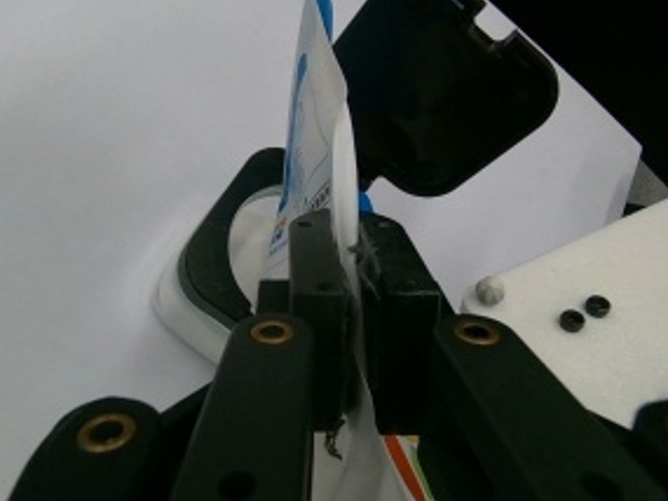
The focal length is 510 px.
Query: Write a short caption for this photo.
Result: A black robotic gripper pinches a thin white item with blue print near a black-rimmed object.
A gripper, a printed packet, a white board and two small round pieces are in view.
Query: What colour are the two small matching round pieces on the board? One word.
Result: Black
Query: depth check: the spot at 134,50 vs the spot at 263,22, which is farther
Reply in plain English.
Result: The spot at 263,22 is further away.
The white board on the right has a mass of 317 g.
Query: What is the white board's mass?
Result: The white board has a mass of 317 g.
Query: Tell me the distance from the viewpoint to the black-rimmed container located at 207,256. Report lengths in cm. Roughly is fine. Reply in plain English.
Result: That's 18 cm.
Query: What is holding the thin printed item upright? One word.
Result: Gripper
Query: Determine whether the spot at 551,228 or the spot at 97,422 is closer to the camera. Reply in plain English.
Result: The spot at 97,422 is closest.
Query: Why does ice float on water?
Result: Ice floats because it is less dense than liquid water.
